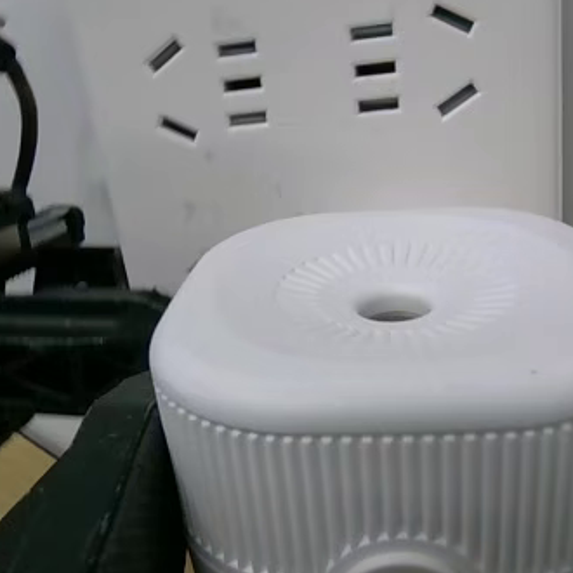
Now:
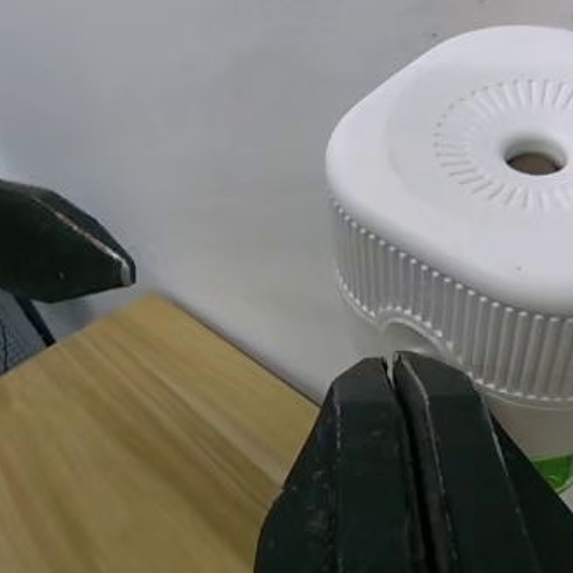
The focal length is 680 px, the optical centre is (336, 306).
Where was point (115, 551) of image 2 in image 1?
out of view
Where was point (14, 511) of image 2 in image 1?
out of view
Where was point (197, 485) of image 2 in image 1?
out of view
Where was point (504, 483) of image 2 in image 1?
on the gripper
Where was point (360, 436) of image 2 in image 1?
on the gripper
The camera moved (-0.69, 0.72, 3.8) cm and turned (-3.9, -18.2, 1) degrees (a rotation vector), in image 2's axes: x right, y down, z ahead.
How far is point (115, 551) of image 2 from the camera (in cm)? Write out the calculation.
Same point in image 1: out of view, so can't triangulate
Estimated depth ≈ 38.0 cm
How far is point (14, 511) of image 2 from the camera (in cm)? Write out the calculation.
Same point in image 1: out of view, so can't triangulate
Estimated depth ≈ 41.7 cm
